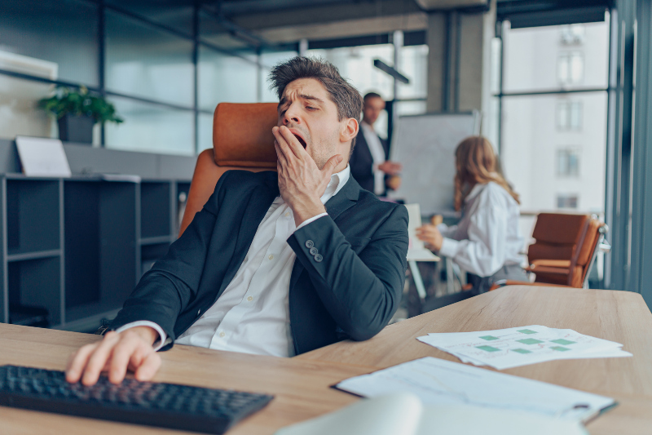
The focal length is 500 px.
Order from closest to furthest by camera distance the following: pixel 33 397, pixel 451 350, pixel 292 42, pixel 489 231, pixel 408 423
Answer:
pixel 408 423 → pixel 33 397 → pixel 451 350 → pixel 489 231 → pixel 292 42

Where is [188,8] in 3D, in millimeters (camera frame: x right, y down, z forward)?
(-1751, -2660, 6352)

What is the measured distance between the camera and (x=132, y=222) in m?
3.84

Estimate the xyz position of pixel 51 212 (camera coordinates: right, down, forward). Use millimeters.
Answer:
(-1786, -32, 3244)

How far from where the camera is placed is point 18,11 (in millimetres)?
4004

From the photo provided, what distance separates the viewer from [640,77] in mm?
2607

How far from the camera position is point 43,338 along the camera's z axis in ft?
3.10

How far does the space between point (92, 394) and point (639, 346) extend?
924 mm

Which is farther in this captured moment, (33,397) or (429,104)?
(429,104)

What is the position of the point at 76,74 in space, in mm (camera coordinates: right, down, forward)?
(-2303, -1315, 4594)

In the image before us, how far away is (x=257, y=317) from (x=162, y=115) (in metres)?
5.15

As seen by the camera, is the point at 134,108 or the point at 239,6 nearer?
the point at 134,108

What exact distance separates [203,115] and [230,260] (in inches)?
221

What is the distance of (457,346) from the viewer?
35.0 inches

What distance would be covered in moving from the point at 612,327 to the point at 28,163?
11.1 ft

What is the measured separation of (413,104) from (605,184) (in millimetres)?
3047

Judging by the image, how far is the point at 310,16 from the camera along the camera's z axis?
7.30m

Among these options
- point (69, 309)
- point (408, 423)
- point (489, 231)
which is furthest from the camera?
point (69, 309)

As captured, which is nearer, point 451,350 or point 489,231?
point 451,350

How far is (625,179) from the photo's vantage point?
3475mm

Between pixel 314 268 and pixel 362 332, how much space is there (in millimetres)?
161

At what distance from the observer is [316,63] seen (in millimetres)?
1474

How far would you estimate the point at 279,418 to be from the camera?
0.58m
